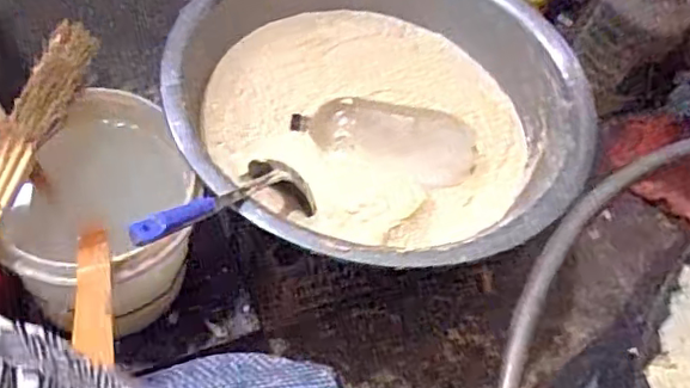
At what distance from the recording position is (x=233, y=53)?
38.48 inches

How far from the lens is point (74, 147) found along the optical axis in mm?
855

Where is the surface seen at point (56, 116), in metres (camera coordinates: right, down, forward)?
(-0.333, -0.090, 0.727)

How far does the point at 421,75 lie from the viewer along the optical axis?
101.0 centimetres

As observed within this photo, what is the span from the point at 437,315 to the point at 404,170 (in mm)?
283

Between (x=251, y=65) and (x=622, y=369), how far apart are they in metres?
0.617

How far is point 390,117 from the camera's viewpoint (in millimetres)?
922

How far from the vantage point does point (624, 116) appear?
1.410 meters

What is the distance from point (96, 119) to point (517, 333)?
1.856 feet

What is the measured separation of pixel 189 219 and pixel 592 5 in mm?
1041

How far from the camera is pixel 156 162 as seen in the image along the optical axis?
88.4cm

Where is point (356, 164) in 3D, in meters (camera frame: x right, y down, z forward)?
(0.010, -0.041, 0.907)

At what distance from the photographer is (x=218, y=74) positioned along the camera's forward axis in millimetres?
935

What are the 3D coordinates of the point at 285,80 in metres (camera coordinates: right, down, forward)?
(-0.091, -0.164, 0.959)

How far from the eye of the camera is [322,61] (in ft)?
3.264

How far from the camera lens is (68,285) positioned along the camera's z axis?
684 millimetres

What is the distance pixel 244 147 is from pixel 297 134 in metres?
0.075
